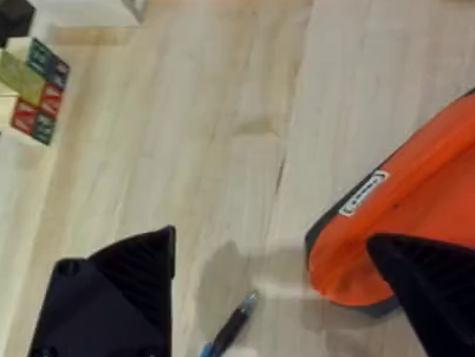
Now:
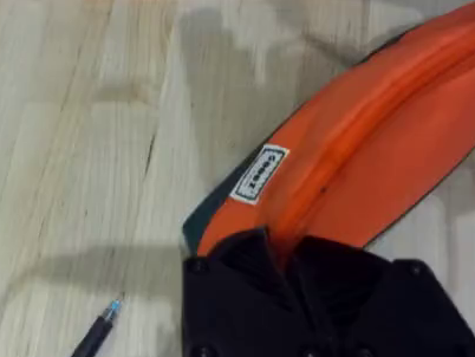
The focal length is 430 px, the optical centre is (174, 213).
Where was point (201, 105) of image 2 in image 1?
[325, 134]
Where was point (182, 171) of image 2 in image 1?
[307, 192]
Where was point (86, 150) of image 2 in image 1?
[228, 176]
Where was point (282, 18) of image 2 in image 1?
[405, 46]
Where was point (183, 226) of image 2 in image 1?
[305, 236]
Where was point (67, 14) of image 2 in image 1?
[214, 67]
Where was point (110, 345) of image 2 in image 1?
[246, 331]
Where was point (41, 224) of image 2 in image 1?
[195, 234]
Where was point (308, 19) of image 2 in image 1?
[432, 44]
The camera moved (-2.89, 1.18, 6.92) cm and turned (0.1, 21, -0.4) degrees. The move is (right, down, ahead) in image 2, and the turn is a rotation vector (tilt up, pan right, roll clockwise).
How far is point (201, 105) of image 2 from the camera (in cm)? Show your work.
Match in image 1: (325, 134)
Lens distortion: small
With the camera's turn undone = (325, 134) rotated by (-0.1, -21, 0.4) degrees = (162, 140)
Shift in x = 162 - 201 = -39 px
Pixels from centre = 162 - 174 = -12 px
Depth = (focal length * move right - pixels from centre * move ahead) / shift = (430 * (-2.89) - (-12) * 6.92) / (-39) = (-1242.7 - (-83.04)) / (-39) = -1159.66 / (-39) = 29.7 cm
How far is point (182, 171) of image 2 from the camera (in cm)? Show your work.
Match in image 1: (307, 192)
Lens distortion: small
With the camera's turn undone = (307, 192) rotated by (-0.1, -21, 0.4) degrees = (145, 194)
Shift in x = 145 - 182 = -37 px
Pixels from centre = 145 - 174 = -29 px
Depth = (focal length * move right - pixels from centre * move ahead) / shift = (430 * (-2.89) - (-29) * 6.92) / (-37) = (-1242.7 - (-200.68)) / (-37) = -1042.02 / (-37) = 28.2 cm
